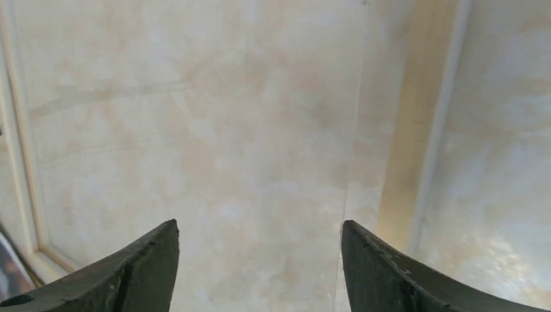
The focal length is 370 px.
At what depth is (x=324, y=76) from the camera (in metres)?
0.192

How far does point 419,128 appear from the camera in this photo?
169 mm

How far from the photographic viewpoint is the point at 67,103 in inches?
13.88

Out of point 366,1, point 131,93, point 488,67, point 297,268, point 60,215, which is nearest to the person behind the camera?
point 488,67

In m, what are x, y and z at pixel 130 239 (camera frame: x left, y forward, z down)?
(0.134, 0.337, 0.077)

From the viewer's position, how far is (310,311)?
0.753ft

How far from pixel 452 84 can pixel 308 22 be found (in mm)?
76

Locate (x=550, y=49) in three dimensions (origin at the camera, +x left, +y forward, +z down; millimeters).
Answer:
(-100, 137, -38)

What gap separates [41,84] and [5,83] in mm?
88

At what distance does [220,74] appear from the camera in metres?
0.232

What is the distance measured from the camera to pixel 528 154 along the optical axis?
0.147 metres

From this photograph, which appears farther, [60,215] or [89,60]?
[60,215]

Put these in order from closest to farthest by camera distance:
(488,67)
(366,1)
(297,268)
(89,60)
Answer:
(488,67) → (366,1) → (297,268) → (89,60)

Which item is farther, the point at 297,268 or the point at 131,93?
the point at 131,93

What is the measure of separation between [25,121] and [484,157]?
0.457m

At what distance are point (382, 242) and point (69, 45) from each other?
12.91 inches

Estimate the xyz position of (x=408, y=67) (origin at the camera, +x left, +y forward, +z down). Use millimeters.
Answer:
(-59, 167, -39)

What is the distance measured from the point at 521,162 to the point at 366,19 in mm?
90

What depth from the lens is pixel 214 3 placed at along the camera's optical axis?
0.223m

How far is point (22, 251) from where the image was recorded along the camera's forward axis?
522 mm

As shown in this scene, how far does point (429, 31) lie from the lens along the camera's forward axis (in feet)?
0.522

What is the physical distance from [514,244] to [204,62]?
0.634 feet
